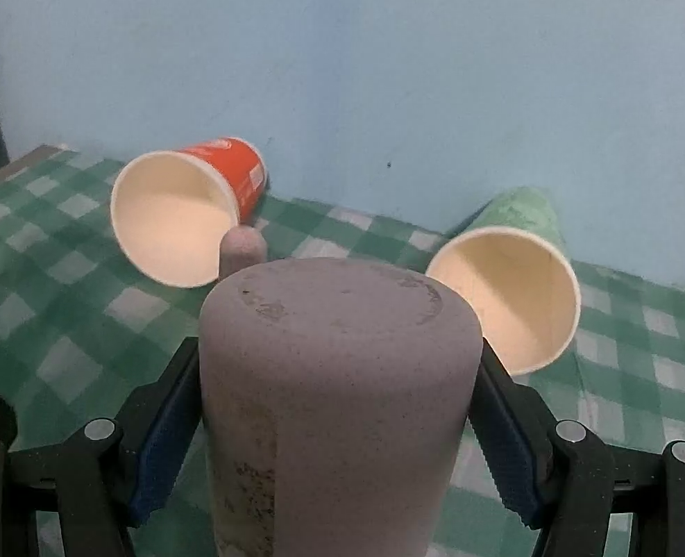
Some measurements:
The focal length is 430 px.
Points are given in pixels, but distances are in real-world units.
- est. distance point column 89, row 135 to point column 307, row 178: 26.4 centimetres
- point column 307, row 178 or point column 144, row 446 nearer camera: point column 144, row 446
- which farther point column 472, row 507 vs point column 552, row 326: point column 552, row 326
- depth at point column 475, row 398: 9.8 centimetres
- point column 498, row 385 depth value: 9.2 centimetres
